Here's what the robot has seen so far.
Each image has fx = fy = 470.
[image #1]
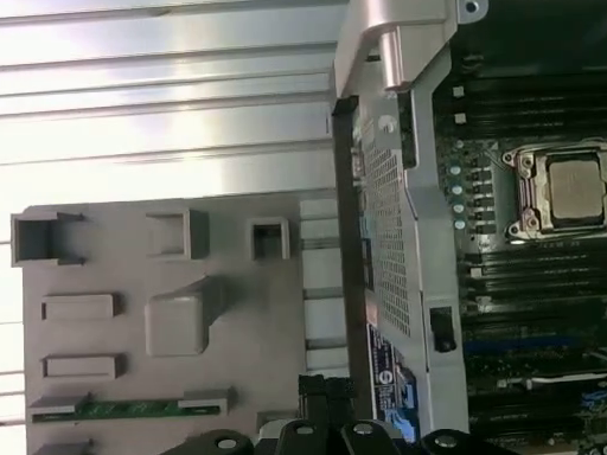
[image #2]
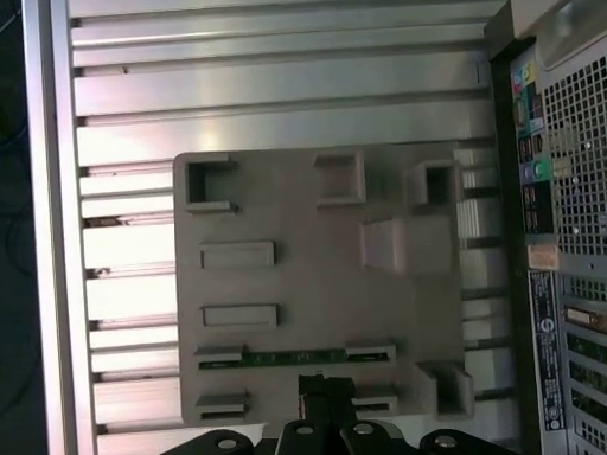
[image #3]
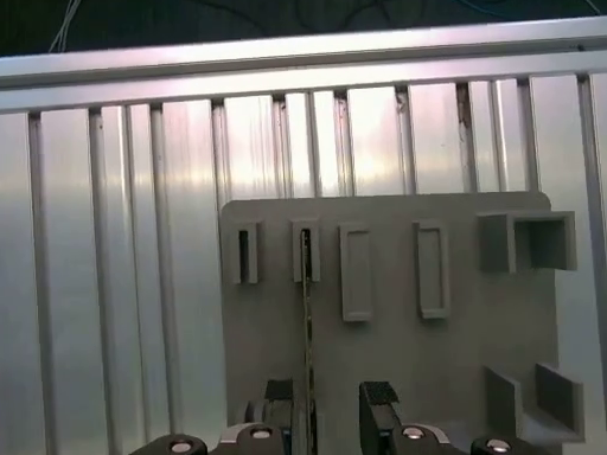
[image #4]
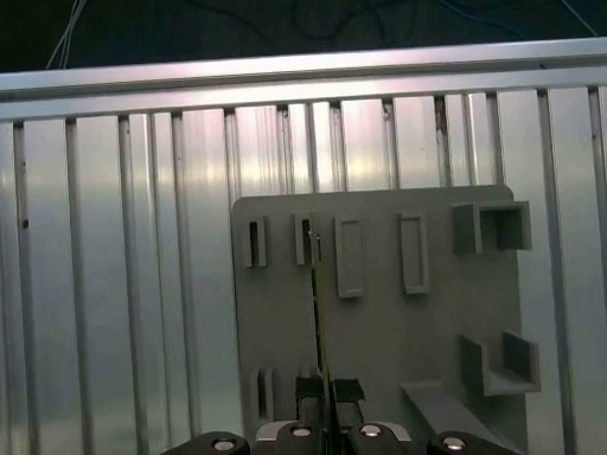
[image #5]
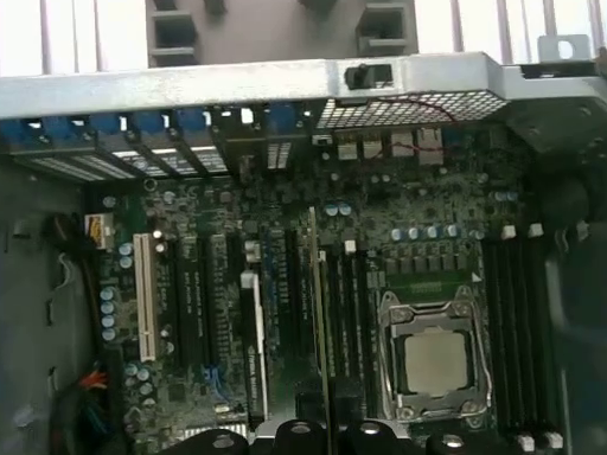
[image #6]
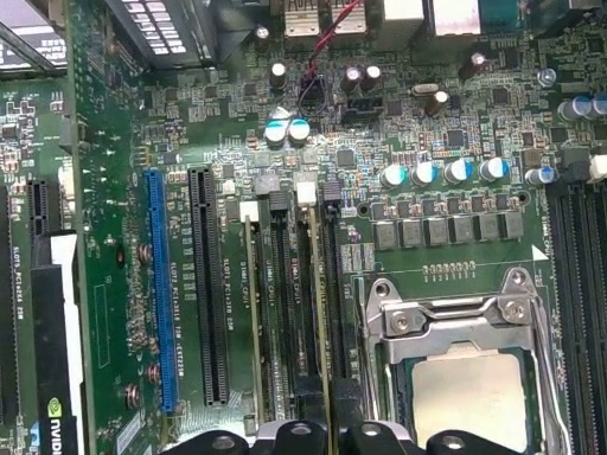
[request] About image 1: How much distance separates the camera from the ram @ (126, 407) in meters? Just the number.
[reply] 0.354
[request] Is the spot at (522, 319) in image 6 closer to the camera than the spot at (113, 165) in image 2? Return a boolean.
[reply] True
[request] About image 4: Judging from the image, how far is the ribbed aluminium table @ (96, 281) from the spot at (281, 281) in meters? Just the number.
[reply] 0.138
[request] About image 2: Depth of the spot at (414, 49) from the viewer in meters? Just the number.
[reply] 0.372
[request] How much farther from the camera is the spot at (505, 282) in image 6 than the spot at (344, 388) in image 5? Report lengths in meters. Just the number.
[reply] 0.039
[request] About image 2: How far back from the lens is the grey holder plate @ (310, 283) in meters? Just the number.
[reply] 0.356
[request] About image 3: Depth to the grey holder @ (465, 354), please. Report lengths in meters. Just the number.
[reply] 0.292
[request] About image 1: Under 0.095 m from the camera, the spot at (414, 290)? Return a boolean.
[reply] False
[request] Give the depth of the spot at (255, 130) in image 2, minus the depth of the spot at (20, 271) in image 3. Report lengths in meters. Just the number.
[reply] 0.067
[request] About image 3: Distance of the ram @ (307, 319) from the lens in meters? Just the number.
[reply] 0.287
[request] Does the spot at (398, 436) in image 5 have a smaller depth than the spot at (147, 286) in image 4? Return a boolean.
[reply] True
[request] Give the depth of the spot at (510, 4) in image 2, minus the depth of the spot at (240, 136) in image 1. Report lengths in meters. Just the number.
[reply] -0.053
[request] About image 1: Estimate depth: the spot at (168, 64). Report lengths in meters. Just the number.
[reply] 0.373
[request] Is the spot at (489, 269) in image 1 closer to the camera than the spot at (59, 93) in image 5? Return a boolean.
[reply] False
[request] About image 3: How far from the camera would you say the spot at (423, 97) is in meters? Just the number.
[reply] 0.303
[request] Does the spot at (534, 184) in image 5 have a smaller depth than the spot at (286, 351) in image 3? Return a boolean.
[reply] False
